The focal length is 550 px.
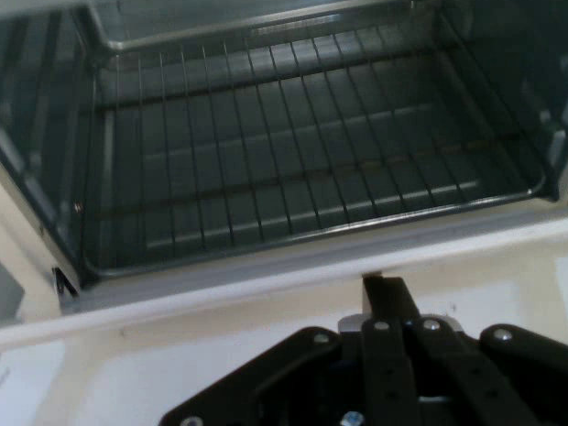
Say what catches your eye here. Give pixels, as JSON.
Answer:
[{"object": "wire rack", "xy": [304, 167]}]

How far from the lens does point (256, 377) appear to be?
0.12 metres

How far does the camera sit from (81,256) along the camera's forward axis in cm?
42.7

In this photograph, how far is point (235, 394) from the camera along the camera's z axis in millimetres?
113

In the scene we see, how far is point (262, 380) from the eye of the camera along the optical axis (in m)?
0.12

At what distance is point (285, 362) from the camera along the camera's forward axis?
124 mm

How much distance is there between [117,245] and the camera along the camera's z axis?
0.46 metres

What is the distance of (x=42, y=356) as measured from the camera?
431 mm
